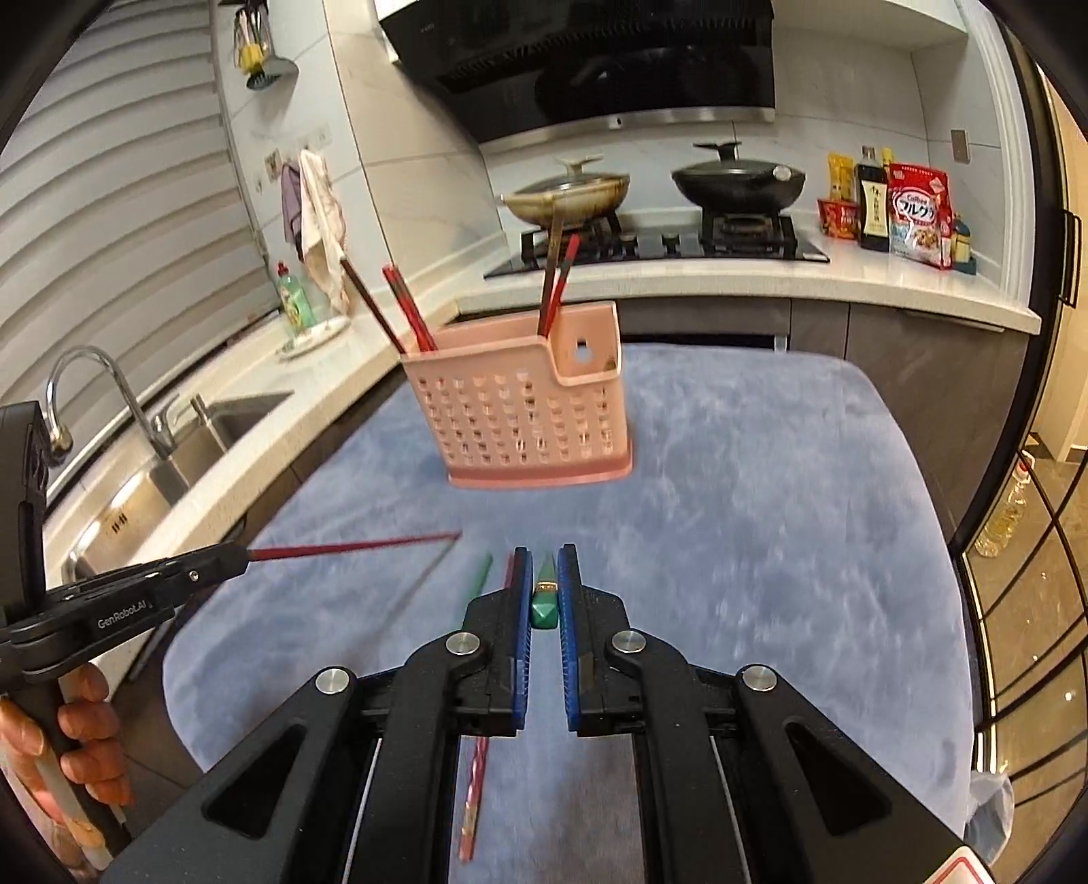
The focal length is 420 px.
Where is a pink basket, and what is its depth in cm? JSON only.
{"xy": [519, 409], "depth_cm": 34.9}
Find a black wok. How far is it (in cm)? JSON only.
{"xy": [727, 185], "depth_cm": 66.9}
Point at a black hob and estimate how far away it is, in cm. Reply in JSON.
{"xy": [723, 234], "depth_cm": 81.7}
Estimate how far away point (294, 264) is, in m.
0.906
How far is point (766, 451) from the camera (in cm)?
36.5
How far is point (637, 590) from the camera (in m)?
0.288
